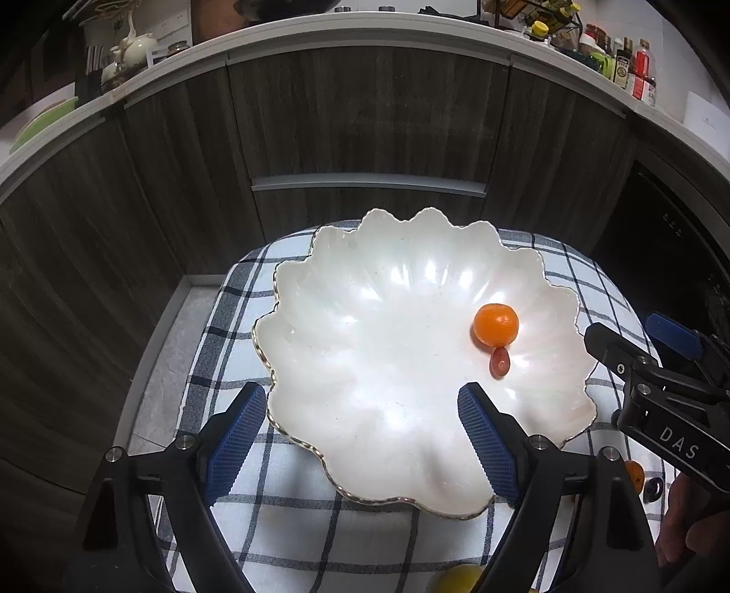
i need the depth for the surface at [562, 440]
(Unit: cm) A rough figure will do.
That's 15 cm.
Where along the depth axis is the surface at [359, 211], counting from the camera? (Unit: cm) A rough figure will do.
Maybe 68 cm.
How far off is the surface at [211, 142] from whoever took this picture? (Unit: cm) A rough figure will do.
I'd say 52 cm.
distance camera the surface at [153, 400]
(Unit: cm) A rough figure will do.
It's roughly 69 cm from the lens.
